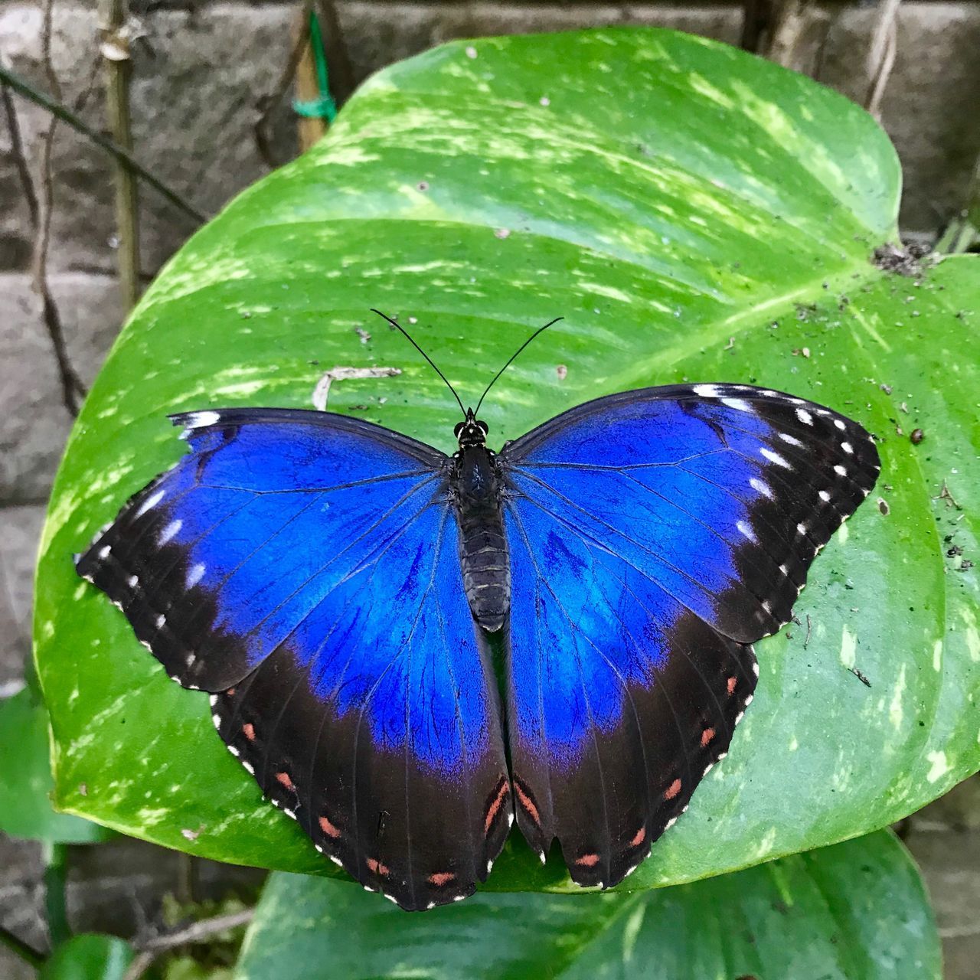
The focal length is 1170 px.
Would you mind estimating how wide the twig at (308, 88) is? Give it in mm. Leave out the unit.
=> 6
Teleop here, how wide is the blue morpho butterfly at (454, 564) so I can set the jaws? Give it in mm. Leave out the unit.
=> 107
